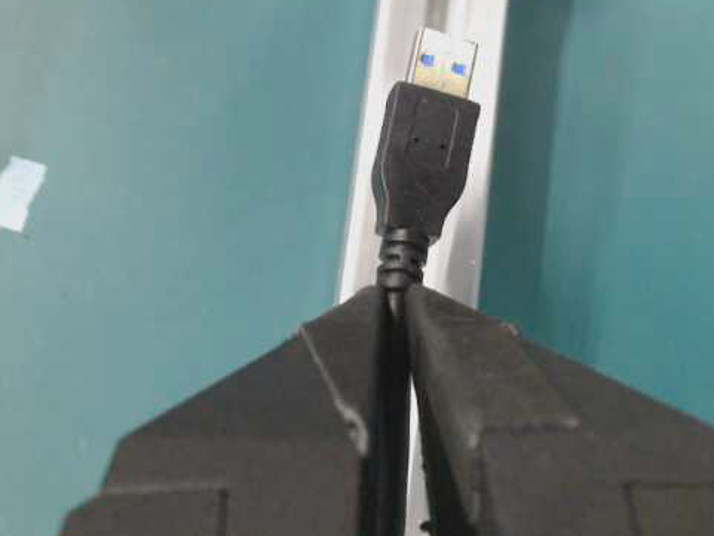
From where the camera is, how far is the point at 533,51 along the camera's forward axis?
253mm

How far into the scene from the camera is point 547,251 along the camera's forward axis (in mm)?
237

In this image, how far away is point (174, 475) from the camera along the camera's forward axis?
7.5cm

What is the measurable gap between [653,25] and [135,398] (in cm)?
16.4

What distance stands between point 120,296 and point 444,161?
0.10 metres

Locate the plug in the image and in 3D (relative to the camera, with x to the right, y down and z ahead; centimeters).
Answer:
[426,158], at (1.2, -1.8, 16.1)

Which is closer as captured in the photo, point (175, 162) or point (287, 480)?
point (287, 480)

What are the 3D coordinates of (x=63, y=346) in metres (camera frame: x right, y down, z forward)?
(-0.068, 0.018, 0.224)

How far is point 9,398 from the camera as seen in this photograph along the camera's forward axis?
0.22m

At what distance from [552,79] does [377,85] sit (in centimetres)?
5.4

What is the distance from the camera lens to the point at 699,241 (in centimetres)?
24.0

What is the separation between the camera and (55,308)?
226 mm

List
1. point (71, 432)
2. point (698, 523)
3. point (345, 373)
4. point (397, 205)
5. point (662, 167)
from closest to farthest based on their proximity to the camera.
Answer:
point (698, 523)
point (345, 373)
point (397, 205)
point (71, 432)
point (662, 167)

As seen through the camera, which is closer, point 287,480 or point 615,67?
point 287,480

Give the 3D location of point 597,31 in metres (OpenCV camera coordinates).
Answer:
(0.063, -0.062, 0.255)

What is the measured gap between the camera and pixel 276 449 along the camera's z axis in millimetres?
77

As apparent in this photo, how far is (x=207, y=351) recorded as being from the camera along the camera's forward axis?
0.740 feet

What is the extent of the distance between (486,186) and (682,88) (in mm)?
70
